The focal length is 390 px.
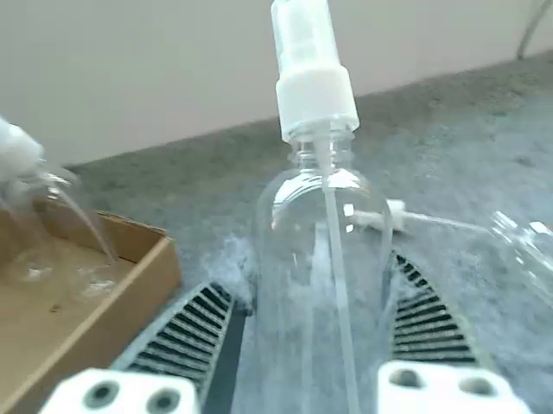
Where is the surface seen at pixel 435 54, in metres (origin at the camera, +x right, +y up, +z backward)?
(0.220, 0.208, -0.538)

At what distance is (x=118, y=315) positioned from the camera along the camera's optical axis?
0.769 ft

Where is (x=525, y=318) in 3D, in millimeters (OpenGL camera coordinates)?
(156, -70, -243)

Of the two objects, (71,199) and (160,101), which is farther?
(160,101)

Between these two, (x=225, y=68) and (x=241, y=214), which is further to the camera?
(x=225, y=68)

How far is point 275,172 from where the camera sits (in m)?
0.40

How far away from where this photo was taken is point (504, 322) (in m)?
0.24

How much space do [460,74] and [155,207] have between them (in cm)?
47.3

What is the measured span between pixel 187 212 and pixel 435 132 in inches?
11.31

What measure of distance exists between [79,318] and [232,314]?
210 millimetres

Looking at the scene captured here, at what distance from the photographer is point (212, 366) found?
0.286 ft

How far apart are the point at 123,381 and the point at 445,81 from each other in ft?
1.93

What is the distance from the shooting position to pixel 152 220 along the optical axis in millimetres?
350

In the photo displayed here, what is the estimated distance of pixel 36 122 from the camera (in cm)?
40.1

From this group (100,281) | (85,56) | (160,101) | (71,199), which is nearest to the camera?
(71,199)

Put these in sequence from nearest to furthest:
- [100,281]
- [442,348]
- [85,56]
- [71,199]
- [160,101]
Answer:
1. [442,348]
2. [71,199]
3. [100,281]
4. [85,56]
5. [160,101]

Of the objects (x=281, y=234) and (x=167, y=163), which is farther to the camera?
(x=167, y=163)

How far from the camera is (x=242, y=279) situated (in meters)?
0.11

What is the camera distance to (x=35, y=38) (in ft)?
1.19

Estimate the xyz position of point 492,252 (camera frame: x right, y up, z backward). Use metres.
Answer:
(0.161, -0.034, -0.290)

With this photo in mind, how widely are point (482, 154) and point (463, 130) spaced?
5.4 cm

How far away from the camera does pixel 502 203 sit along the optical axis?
33.3 cm

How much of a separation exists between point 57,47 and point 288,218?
375 mm
